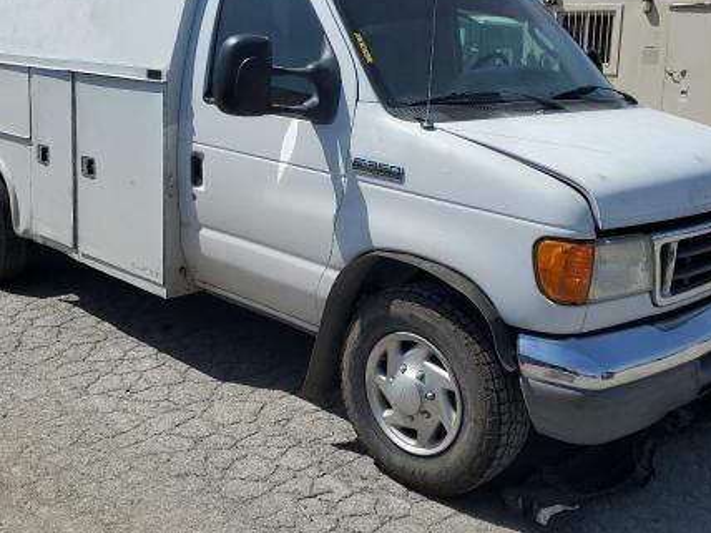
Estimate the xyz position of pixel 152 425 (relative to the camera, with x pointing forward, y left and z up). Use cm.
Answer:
(424, 96, -75)

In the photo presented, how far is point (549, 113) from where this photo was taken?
3.92 metres

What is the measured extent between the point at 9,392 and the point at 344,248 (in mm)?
1999

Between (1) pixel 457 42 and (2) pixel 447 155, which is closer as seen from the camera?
(2) pixel 447 155

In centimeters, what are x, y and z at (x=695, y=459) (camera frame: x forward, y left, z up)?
(415, -154, -87)

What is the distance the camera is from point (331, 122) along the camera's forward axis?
3753mm

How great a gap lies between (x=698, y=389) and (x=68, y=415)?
283cm

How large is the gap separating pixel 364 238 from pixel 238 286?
94 cm

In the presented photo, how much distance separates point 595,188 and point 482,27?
1.64 metres

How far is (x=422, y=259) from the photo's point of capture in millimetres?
3508

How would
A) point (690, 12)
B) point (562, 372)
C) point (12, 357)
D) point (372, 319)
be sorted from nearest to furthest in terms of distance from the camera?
point (562, 372) < point (372, 319) < point (12, 357) < point (690, 12)

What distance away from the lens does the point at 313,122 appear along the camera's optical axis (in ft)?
12.5

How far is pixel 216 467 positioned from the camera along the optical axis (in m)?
3.90

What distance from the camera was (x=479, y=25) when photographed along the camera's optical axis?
174 inches

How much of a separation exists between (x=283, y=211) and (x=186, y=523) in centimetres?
139

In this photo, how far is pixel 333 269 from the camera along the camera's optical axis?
3.87 m

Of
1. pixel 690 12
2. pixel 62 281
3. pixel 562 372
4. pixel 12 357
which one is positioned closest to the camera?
pixel 562 372

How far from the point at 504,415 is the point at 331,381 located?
3.10ft

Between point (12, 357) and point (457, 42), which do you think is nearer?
point (457, 42)

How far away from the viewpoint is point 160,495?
3654 mm

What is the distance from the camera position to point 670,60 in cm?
1435

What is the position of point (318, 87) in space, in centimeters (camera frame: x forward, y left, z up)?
(373, 16, 76)

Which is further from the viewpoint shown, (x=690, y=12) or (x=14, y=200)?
(x=690, y=12)
